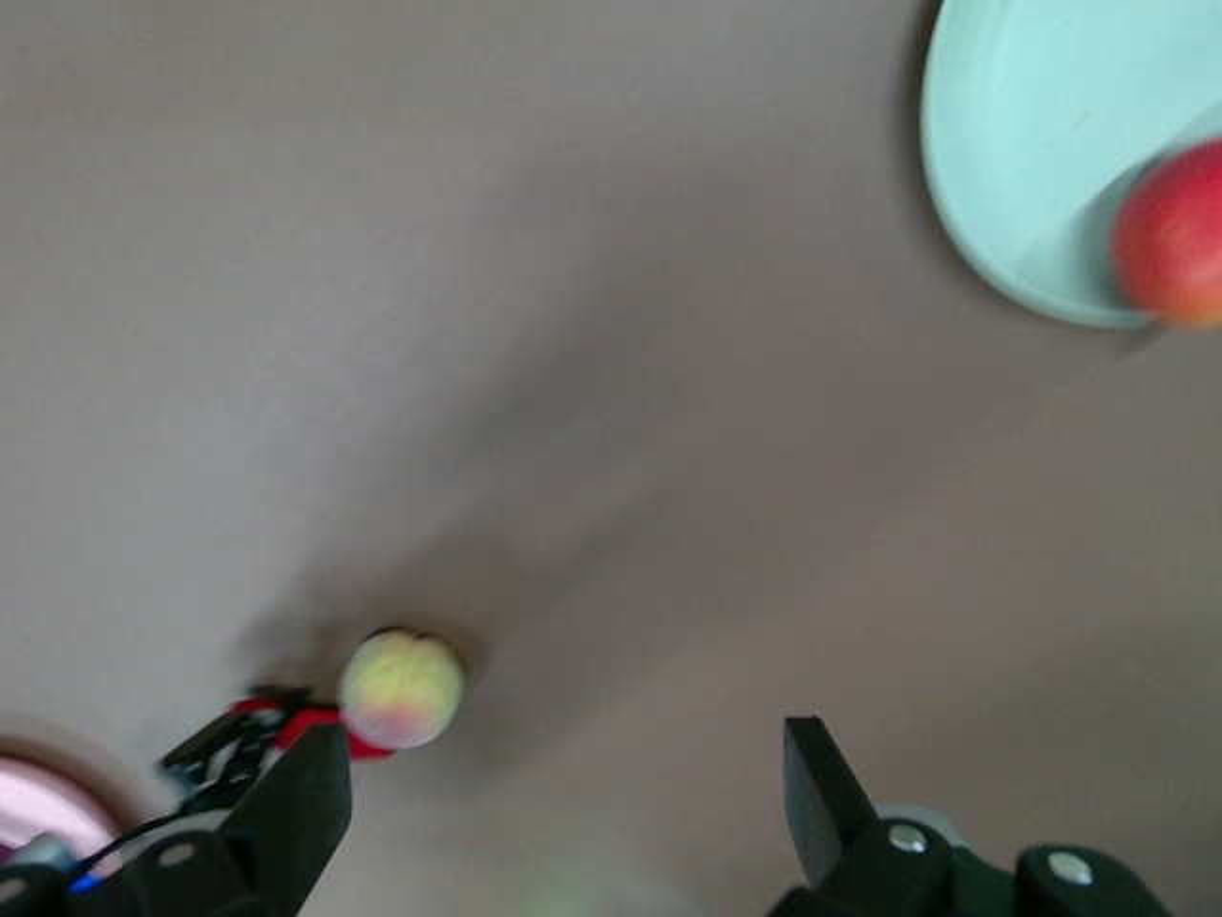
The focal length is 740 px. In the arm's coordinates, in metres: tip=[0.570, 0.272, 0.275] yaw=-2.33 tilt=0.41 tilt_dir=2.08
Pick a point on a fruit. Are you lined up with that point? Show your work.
Fruit: pixel (1169, 220)
Going straight down, the gripper lands at: (653, 323)
Error right in the picture ≈ 0.223 m
Error up in the picture ≈ 0.067 m
Picture right, in the arm's axes = (cos(yaw), sin(yaw)) = (cos(-2.33), sin(-2.33)) = (-0.688, -0.725)
Picture up, in the arm's axes = (-sin(yaw), cos(yaw)) = (0.725, -0.688)
Move = error right * picture right + error up * picture up = 0.223 * (-0.688, -0.725) + 0.067 * (0.725, -0.688) = (-0.105, -0.208) m
Goal = tip + move = (0.570, 0.272) + (-0.105, -0.208) = (0.465, 0.064) m
Distance to move = sqrt((-0.105)^2 + (-0.208)^2) = 0.233 m
Lined up (within 0.02 m)? 0.233 >= 0.02, so no
